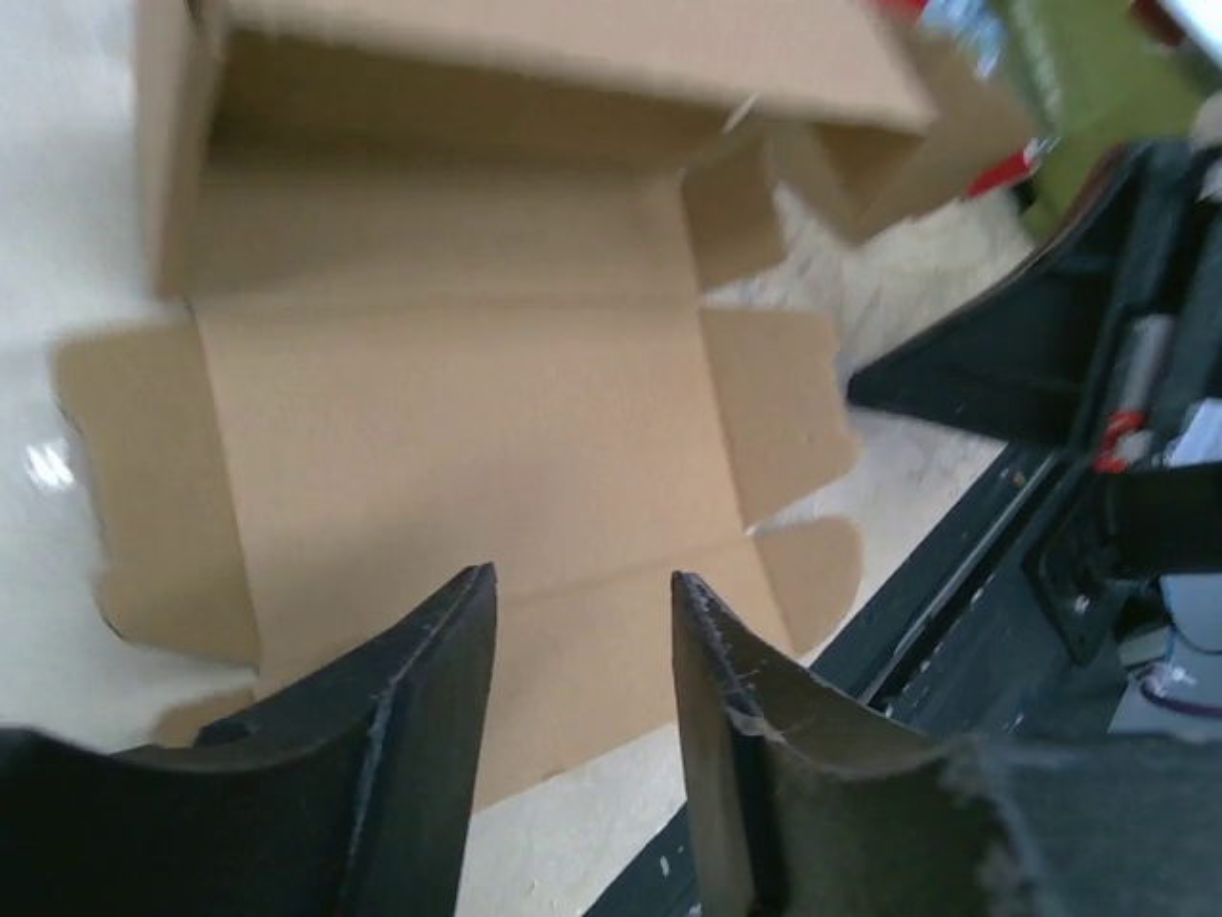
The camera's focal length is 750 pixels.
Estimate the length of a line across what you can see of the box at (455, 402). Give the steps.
Physical size ~ 26.3 cm
Opposite edges: (63, 402), (839, 402)
Apparent size = 839 - 63 = 776 px
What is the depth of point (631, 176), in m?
0.273
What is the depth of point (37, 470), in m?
0.159
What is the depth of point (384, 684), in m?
0.088
